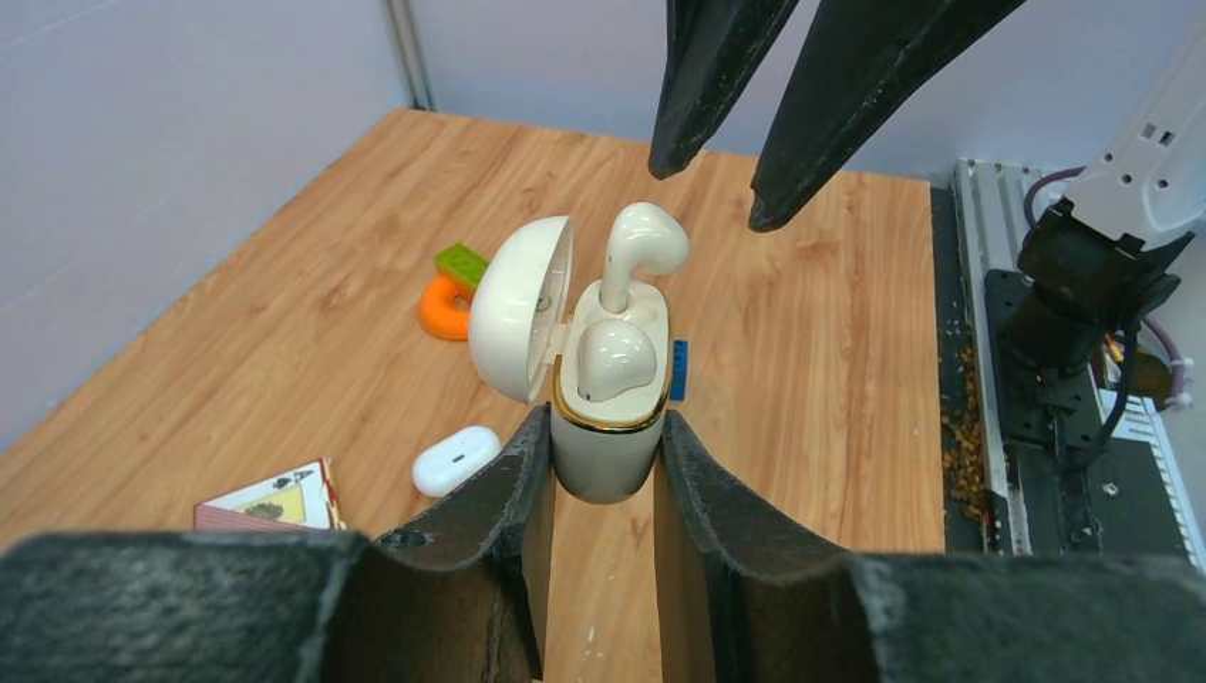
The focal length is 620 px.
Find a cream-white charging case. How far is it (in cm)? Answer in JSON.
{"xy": [525, 337], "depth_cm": 10.6}
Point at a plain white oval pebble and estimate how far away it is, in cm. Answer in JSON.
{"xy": [462, 454], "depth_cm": 44.7}
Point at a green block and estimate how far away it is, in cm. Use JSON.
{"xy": [462, 263], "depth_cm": 57.8}
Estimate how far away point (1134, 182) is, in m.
0.383
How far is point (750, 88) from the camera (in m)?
0.741
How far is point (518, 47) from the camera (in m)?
0.800
